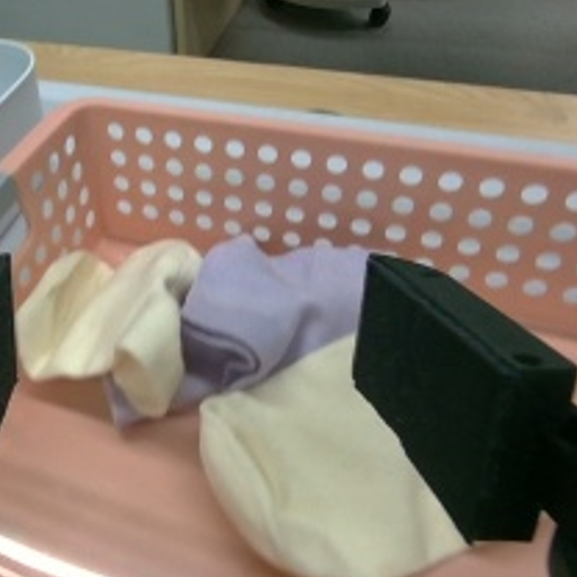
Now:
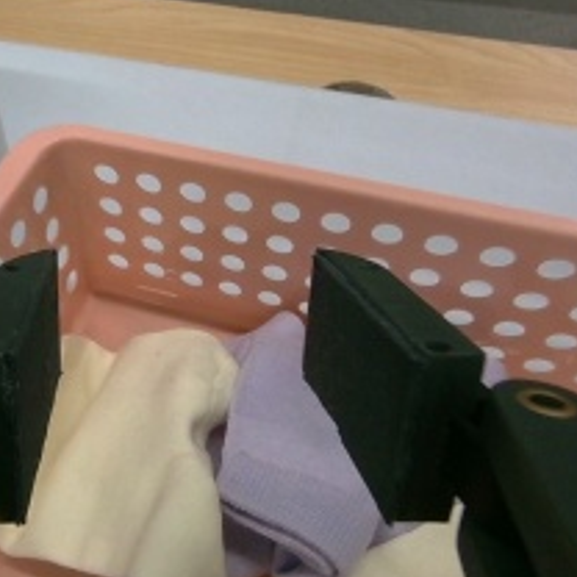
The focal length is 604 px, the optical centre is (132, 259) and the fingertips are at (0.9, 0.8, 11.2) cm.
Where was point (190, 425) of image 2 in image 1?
[164, 280]
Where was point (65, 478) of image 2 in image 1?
[78, 329]
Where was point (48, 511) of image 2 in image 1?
[65, 347]
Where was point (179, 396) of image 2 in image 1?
[158, 267]
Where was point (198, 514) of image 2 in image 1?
[164, 316]
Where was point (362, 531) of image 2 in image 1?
[280, 337]
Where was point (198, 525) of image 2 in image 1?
[163, 322]
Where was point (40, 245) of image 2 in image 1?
[68, 179]
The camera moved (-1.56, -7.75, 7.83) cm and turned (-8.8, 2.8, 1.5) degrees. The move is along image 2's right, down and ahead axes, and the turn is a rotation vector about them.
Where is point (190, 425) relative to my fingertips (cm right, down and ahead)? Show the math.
In image 1: (164, 280)
Lens distortion: small
Corrected for the turn = (164, 280) rotated by (8.8, -2.8, -1.5) degrees = (134, 186)
Parallax in y = 186 - 425 = -239 px
Pixels from centre = 186 - 259 = -73 px
Depth = (focal length · move down - pixels from centre · move ahead) / parallax = (604 · (-7.75) - (-73) · 7.83) / (-239) = (-4681 - (-571.59)) / (-239) = -4109.41 / (-239) = 17.2 cm
Right of the camera = (x - centre x) · depth / focal length = (190 - 132) · 17.2 / 604 = 1.7 cm
Down from the camera = (y - centre y) · depth / focal length = (425 - 259) · 17.2 / 604 = 4.7 cm
Offset = (right, down, depth) - fingertips = (1.7, 4.7, 17.2) - (0.9, 0.8, 11.2) = (0.8, 3.9, 6.0) cm
Between the fingers? no
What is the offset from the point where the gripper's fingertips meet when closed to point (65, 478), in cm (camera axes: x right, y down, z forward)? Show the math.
In image 1: (78, 329)
Lens distortion: small
Corrected for the turn = (78, 329) rotated by (8.8, -2.8, -1.5) degrees = (49, 238)
Parallax in y = 238 - 478 = -240 px
Pixels from centre = 238 - 259 = -21 px
Depth = (focal length · move down - pixels from centre · move ahead) / parallax = (604 · (-7.75) - (-21) · 7.83) / (-240) = (-4681 - (-164.43)) / (-240) = -4516.57 / (-240) = 18.8 cm
Right of the camera = (x - centre x) · depth / focal length = (65 - 132) · 18.8 / 604 = -2.1 cm
Down from the camera = (y - centre y) · depth / focal length = (478 - 259) · 18.8 / 604 = 6.8 cm
Offset = (right, down, depth) - fingertips = (-2.1, 6.8, 18.8) - (0.9, 0.8, 11.2) = (-3.0, 6.0, 7.6) cm
Between the fingers? no
